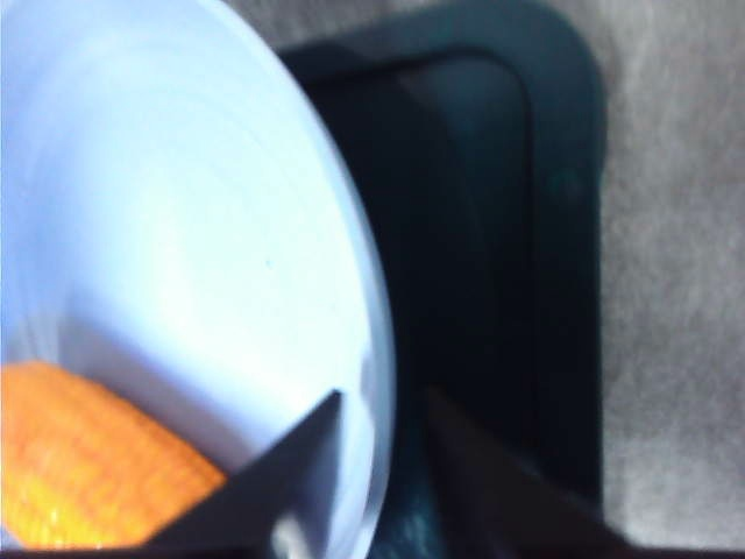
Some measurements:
Would you say the corn at (82, 467) is less than 0.2 m from the gripper's fingertips? Format: JSON
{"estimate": true}
